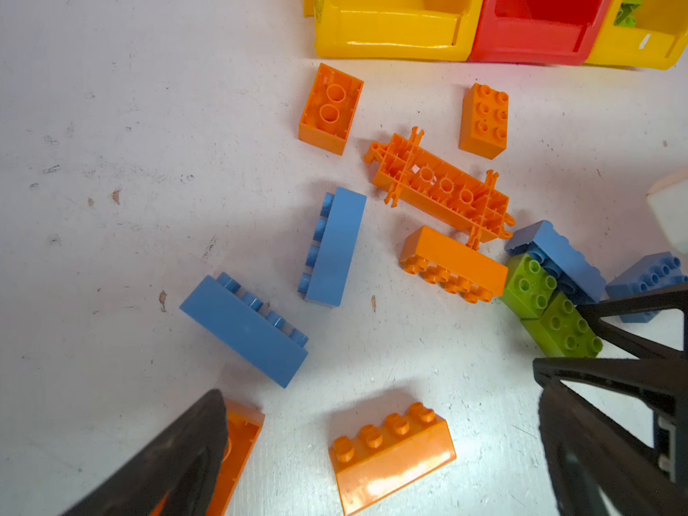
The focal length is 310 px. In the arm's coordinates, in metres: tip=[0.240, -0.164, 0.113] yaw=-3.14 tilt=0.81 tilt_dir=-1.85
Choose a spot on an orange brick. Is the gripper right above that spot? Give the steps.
Orange brick: pixel (391, 455)
Going straight down, the gripper lands at: (325, 373)
Offset right in the image ≈ 0.031 m
Offset up in the image ≈ -0.034 m
Image right, in the arm's axes = (cos(yaw), sin(yaw)) = (cos(-3.14), sin(-3.14)) = (-1.000, -0.002)
Image up, in the arm's axes = (-sin(yaw), cos(yaw)) = (0.002, -1.000)
Move = offset right · image right + offset up · image up = 0.031 · (-1.000, -0.002) + (-0.034) · (0.002, -1.000) = (-0.031, 0.034) m
Goal = tip + move = (0.240, -0.164) + (-0.031, 0.034) = (0.209, -0.130) m
Length of the move = √((-0.031)² + 0.034²) = 0.046 m
Lined up (within 0.02 m)? 0.046 ≥ 0.02, so no
